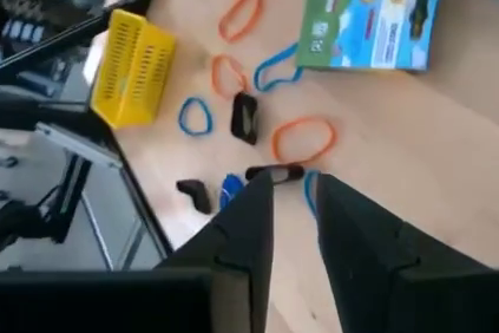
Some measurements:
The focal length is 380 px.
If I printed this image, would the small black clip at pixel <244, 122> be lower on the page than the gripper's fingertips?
no
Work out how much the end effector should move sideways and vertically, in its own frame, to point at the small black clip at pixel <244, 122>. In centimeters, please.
left 2.9 cm, then down 7.9 cm
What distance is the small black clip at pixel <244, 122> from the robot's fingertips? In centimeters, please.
approx. 28.4 cm
